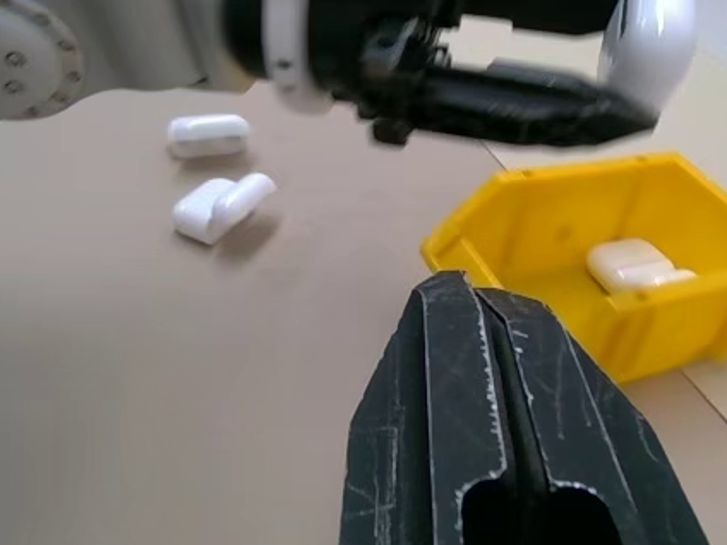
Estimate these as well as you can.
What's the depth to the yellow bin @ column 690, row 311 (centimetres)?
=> Roughly 30.6 centimetres.
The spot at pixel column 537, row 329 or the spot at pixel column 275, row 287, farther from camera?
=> The spot at pixel column 275, row 287.
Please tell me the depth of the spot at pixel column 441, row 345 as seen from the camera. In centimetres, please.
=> Roughly 7.0 centimetres.
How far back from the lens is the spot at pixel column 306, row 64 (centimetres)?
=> Roughly 23.2 centimetres.
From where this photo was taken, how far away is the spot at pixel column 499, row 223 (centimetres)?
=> Roughly 36.7 centimetres.
